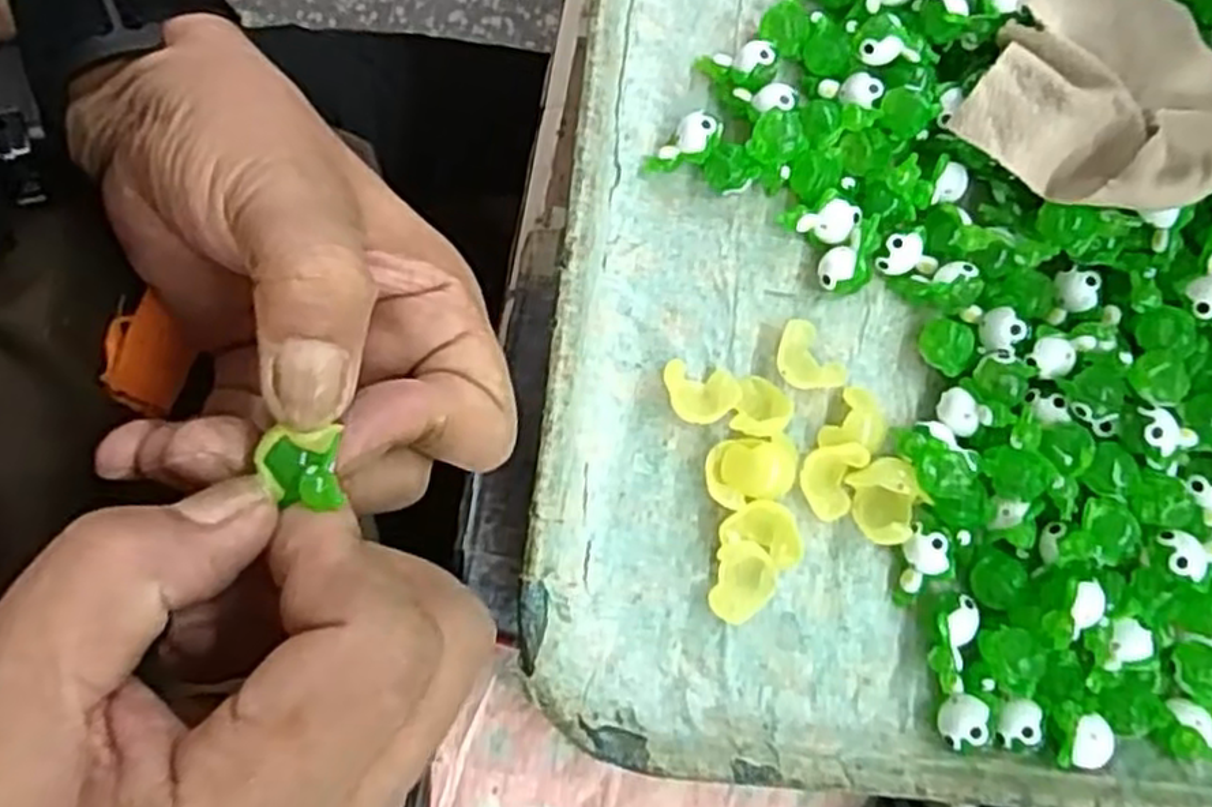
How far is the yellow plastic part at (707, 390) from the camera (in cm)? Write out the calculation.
Opposite edges: (663, 387), (741, 387)
True span: about 2.3 cm
Span in the image = 741 - 663 = 78 px
Focal length: about 920 px
Depth = focal length * true span / span in the image = 920 * 2.3 / 78 = 27.1 cm
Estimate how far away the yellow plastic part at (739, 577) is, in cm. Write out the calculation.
Opposite edges: (740, 539), (740, 625)
True span: about 2.5 cm
Span in the image = 625 - 539 = 86 px
Depth = focal length * true span / span in the image = 920 * 2.5 / 86 = 26.7 cm
